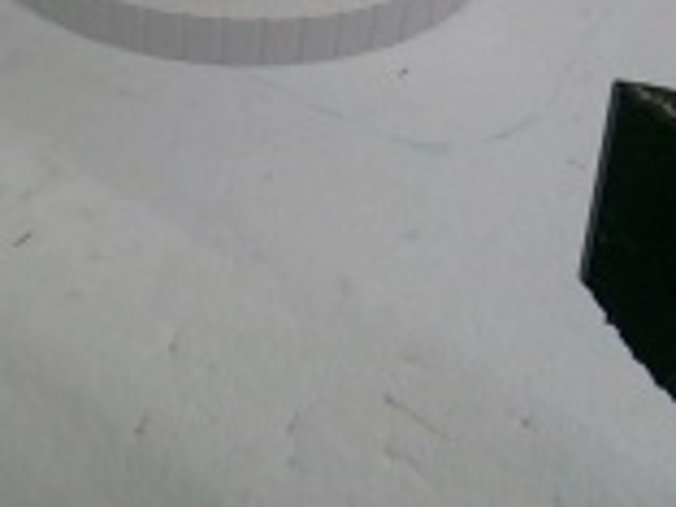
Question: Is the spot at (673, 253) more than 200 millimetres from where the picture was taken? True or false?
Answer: False

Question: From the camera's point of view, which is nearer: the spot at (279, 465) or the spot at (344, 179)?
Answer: The spot at (279, 465)

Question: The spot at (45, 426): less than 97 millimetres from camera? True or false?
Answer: False

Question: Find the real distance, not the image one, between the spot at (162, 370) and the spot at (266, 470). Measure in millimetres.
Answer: 28 millimetres

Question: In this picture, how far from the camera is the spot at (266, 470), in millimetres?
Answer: 174 millimetres

